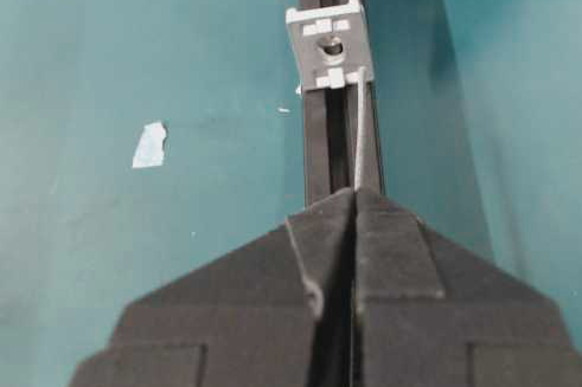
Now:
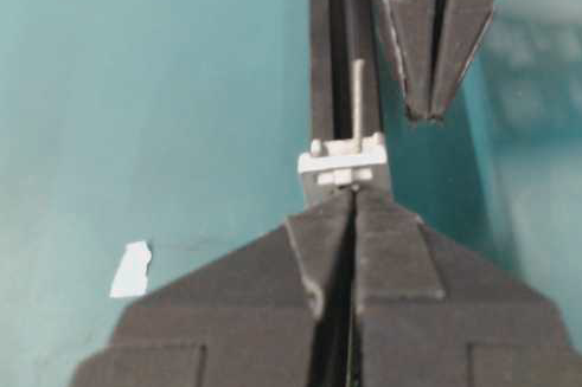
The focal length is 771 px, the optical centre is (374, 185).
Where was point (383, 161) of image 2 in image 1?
[358, 10]
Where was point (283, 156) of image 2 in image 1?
[280, 47]
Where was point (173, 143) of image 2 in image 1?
[181, 41]
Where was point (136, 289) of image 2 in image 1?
[155, 160]
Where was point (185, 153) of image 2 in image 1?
[192, 48]
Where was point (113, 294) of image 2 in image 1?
[134, 165]
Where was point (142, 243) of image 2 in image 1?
[158, 123]
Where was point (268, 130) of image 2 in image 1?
[265, 26]
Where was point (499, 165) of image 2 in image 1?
[472, 44]
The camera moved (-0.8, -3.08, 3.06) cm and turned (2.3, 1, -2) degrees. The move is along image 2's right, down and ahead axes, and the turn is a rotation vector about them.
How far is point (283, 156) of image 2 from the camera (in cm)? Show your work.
In image 1: (280, 47)
Lens distortion: small
With the camera's turn undone = (280, 47) rotated by (-2.3, -1, 2) degrees = (271, 75)
Disparity in y = 75 − 156 = -81 px
Pixels from centre = 75 − 185 = -110 px
Depth = (focal length × move down − pixels from centre × move ahead) ÷ disparity = (771 × (-3.08) − (-110) × 3.06) ÷ (-81) = (-2374.68 − (-336.6)) ÷ (-81) = -2038.08 ÷ (-81) = 25.2 cm
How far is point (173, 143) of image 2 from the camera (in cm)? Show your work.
In image 1: (181, 41)
Lens distortion: small
With the camera's turn undone = (181, 41) rotated by (-2.3, -1, 2) degrees = (173, 65)
Disparity in y = 65 − 143 = -78 px
Pixels from centre = 65 − 185 = -120 px
Depth = (focal length × move down − pixels from centre × move ahead) ÷ disparity = (771 × (-3.08) − (-120) × 3.06) ÷ (-78) = (-2374.68 − (-367.2)) ÷ (-78) = -2007.48 ÷ (-78) = 25.7 cm
